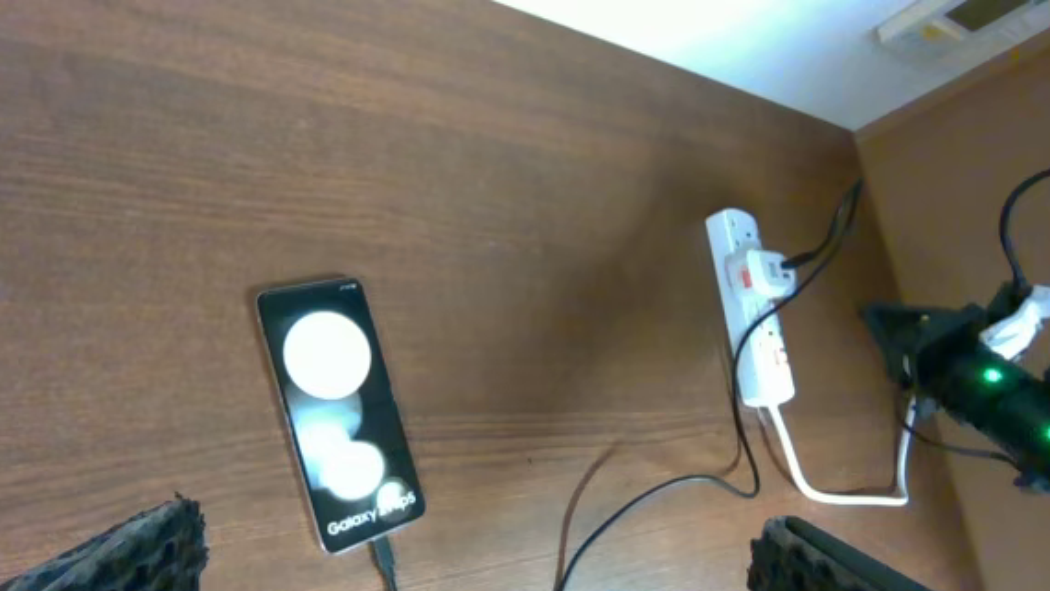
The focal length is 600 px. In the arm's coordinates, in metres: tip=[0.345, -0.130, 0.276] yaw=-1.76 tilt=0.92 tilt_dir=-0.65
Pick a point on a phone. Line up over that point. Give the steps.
Phone: at (348, 435)
Spot straight below the gripper: (222, 540)
Gap right in the image ≈ 0.065 m
Gap up in the image ≈ 0.064 m
Image right, in the arm's axes = (cos(yaw), sin(yaw)) = (cos(-1.76), sin(-1.76)) = (-0.188, -0.982)
Image up, in the arm's axes = (-sin(yaw), cos(yaw)) = (0.982, -0.188)
Move = gap right · image right + gap up · image up = 0.065 · (-0.188, -0.982) + 0.064 · (0.982, -0.188) = (0.051, -0.076) m
New position = tip + move = (0.345, -0.130) + (0.051, -0.076) = (0.396, -0.206) m
Distance to move = √(0.051² + (-0.076)²) = 0.092 m
Lined up to begin with (within 0.02 m)? 0.092 ≥ 0.02, so no
